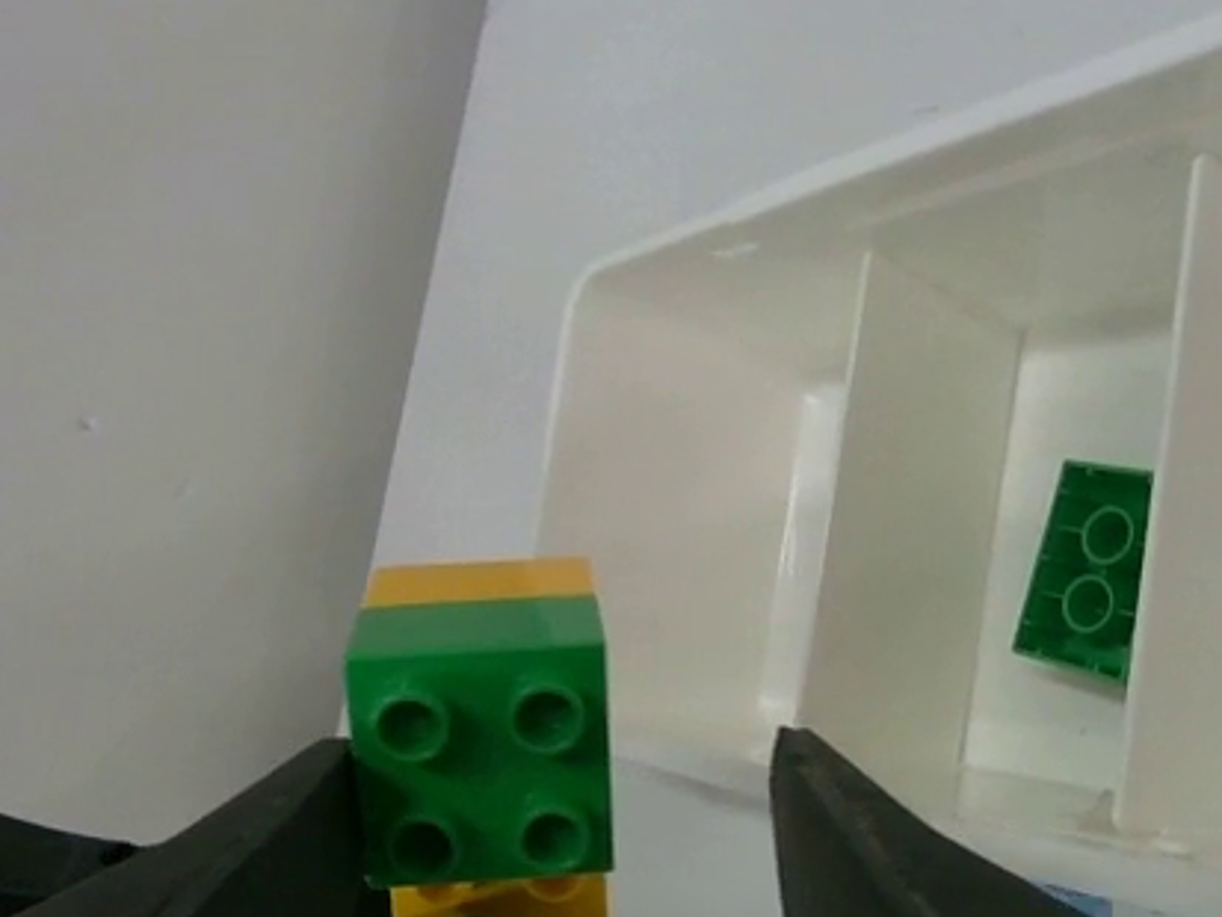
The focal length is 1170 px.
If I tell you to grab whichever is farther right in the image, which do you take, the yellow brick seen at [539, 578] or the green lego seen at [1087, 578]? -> the green lego
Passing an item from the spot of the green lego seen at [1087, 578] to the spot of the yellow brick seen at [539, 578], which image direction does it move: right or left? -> left
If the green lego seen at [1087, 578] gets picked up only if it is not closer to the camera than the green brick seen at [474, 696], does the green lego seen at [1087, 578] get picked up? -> yes
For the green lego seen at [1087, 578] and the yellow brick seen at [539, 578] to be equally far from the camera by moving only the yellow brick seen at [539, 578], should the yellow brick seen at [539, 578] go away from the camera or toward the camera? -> away from the camera
